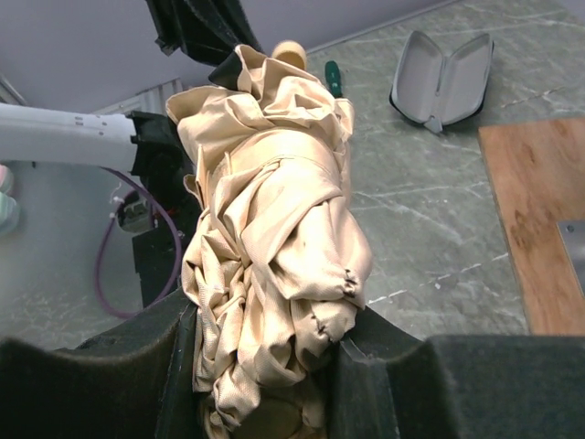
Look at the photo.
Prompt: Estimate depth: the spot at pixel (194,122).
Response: It's 6.1 inches away.

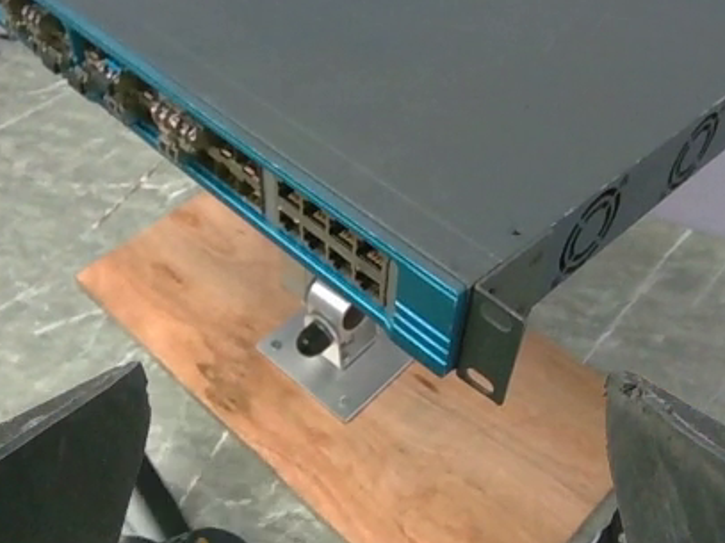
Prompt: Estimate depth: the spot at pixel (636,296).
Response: It's 25.3 inches away.

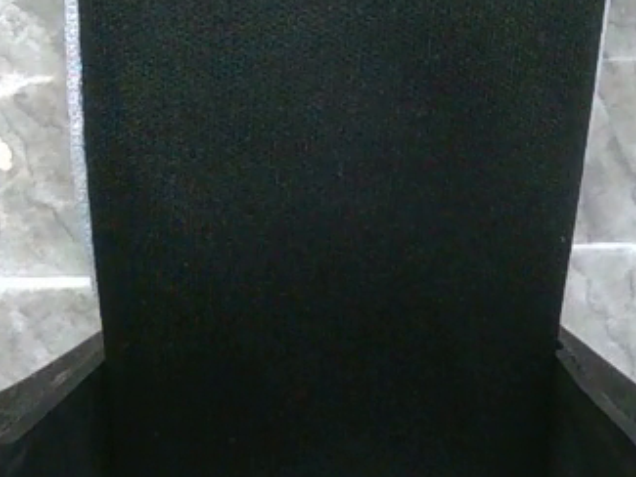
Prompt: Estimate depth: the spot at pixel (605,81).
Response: It's 6.5 inches away.

